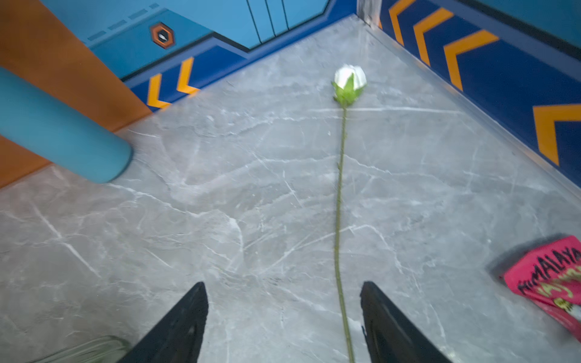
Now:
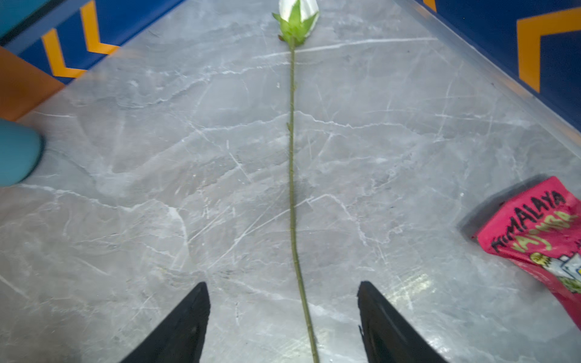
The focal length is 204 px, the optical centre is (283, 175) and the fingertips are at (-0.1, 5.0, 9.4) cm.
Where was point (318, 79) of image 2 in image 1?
[363, 132]
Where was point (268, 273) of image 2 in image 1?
[312, 285]
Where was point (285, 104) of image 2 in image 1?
[334, 148]
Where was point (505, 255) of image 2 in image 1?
[531, 297]
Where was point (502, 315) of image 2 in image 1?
[531, 355]
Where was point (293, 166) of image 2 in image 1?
[340, 197]
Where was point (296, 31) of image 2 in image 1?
[348, 96]
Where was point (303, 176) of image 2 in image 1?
[347, 207]
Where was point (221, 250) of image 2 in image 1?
[272, 260]
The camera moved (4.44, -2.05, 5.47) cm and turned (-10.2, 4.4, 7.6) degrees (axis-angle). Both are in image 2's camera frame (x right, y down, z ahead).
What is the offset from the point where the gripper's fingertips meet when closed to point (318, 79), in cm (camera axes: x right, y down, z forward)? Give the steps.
Same point in image 1: (363, 132)
Lens distortion: small
With the camera's turn undone = (363, 132) rotated by (10.2, -4.4, -7.6) degrees = (341, 84)
Parallax in x = 341 - 318 = 23 px
Pixels from centre = 341 - 283 = 58 px
Depth = (focal length · move right - pixels from centre · move ahead) / parallax = (204 · 4.44 - 58 · 5.47) / 23 = (905.76 - 317.26) / 23 = 588.5 / 23 = 25.6 cm
Right of the camera ≈ 4.4 cm
Down from the camera ≈ -11.3 cm
Offset = (right, down, depth) - fingertips = (4.4, -11.3, 25.6) - (-0.1, 5.0, 9.4) = (4.5, -16.3, 16.2) cm
Between the fingers? no
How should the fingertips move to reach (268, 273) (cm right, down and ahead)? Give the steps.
Same point in image 1: (312, 285)
Lens distortion: small
With the camera's turn undone = (312, 285) rotated by (10.2, -4.4, -7.6) degrees = (305, 238)
Parallax in x = 305 - 268 = 37 px
Pixels from centre = 305 - 283 = 22 px
Depth = (focal length · move right - pixels from centre · move ahead) / parallax = (204 · 4.44 - 22 · 5.47) / 37 = (905.76 - 120.34) / 37 = 785.42 / 37 = 21.2 cm
Right of the camera ≈ -1.6 cm
Down from the camera ≈ 9.6 cm
Offset = (right, down, depth) - fingertips = (-1.6, 9.6, 21.2) - (-0.1, 5.0, 9.4) = (-1.5, 4.6, 11.8) cm
Between the fingers? no
